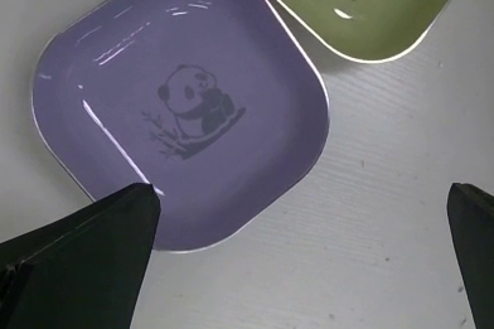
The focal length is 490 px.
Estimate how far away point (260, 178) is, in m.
0.316
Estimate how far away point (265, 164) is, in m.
0.317
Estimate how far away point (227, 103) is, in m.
0.307
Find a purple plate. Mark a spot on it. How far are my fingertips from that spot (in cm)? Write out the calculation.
Where the fingertips would meet: pixel (300, 194), depth ~ 14.9 cm
Purple plate: pixel (180, 88), depth ~ 29.8 cm
Forward = object depth - fingertip depth = 29.8 - 14.9 = 14.9 cm
Right of the fingertips ~ -7.8 cm
Down from the fingertips ~ -4.8 cm
Total distance = sqrt(forward**2 + right**2 + down**2) = sqrt(14.9**2 + (-7.8)**2 + (-4.8)**2) = 17.5 cm
